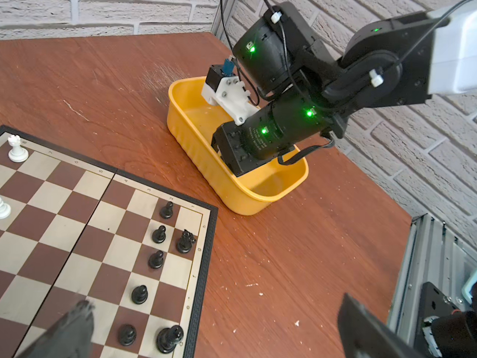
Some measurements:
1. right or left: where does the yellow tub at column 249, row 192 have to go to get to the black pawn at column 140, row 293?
left
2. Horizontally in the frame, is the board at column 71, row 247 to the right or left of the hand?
left
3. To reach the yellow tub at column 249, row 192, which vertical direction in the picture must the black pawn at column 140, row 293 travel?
up
